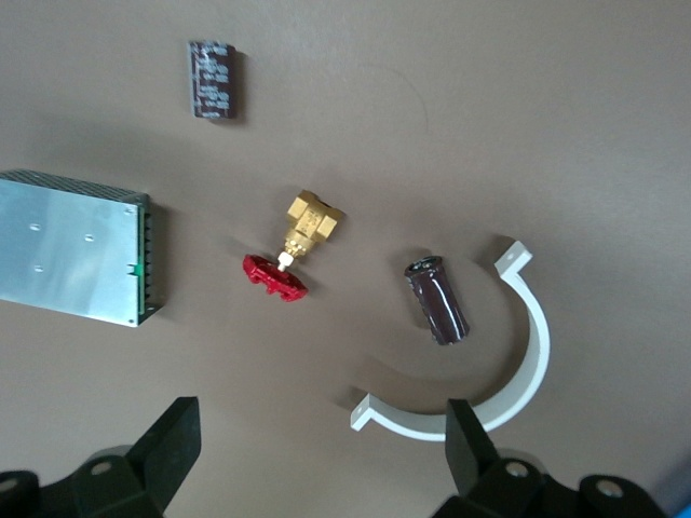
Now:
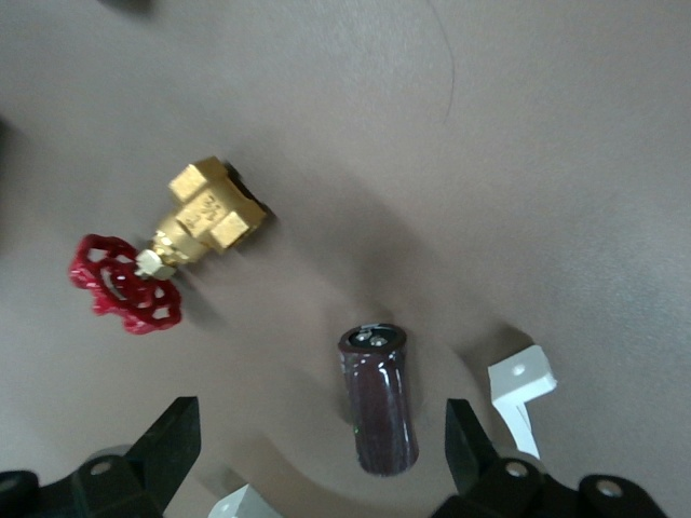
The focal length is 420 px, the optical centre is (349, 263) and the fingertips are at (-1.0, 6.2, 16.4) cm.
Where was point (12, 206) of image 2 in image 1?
[179, 256]
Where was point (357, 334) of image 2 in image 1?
[413, 266]
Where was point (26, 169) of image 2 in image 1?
[185, 232]
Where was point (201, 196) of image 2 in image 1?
[306, 213]
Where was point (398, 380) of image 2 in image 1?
[445, 284]
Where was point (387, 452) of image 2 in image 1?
[450, 328]
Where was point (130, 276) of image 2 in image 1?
[275, 271]
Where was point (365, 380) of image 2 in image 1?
[425, 286]
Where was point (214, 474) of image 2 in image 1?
[344, 394]
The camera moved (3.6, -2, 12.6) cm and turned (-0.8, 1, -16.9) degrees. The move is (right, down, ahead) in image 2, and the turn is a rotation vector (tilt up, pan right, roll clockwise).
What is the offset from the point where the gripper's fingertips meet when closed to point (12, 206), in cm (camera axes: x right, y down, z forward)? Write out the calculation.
Same point in image 1: (179, 256)
Lens distortion: small
Corrected for the turn = (179, 256) rotated by (0.8, -1, 16.9) degrees = (181, 200)
Disparity in x = 181 - 12 = 169 px
Pixels from centre = 181 - 349 = -168 px
Depth = (focal length * move right - pixels from centre * move ahead) / disparity = (420 * 3.6 - (-168) * 12.6) / 169 = (1512 - (-2116.8)) / 169 = 3628.8 / 169 = 21.5 cm
Right of the camera ~ -17.4 cm
Down from the camera ~ -3.0 cm
Offset = (right, down, depth) - fingertips = (-17.4, -3.0, 21.5) - (-1.0, 6.2, 16.4) = (-16.4, -9.2, 5.1) cm
Between the fingers? no
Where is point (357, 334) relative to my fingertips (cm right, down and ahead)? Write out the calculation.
Same point in image 1: (413, 266)
Lens distortion: small
Corrected for the turn = (413, 266) rotated by (0.8, -1, 16.9) degrees = (403, 278)
Disparity in y = 278 - 334 = -56 px
Pixels from centre = 278 - 263 = 15 px
Depth = (focal length * move down - pixels from centre * move ahead) / disparity = (420 * (-2) - 15 * 12.6) / (-56) = (-840 - 189) / (-56) = -1029 / (-56) = 18.4 cm
Right of the camera = (x - centre x) * depth / focal length = (357 - 349) * 18.4 / 420 = 0.4 cm
Down from the camera = (y - centre y) * depth / focal length = (334 - 263) * 18.4 / 420 = 3.1 cm
Offset = (right, down, depth) - fingertips = (0.4, 3.1, 18.4) - (-1.0, 6.2, 16.4) = (1.4, -3.1, 2.0) cm
Between the fingers? no
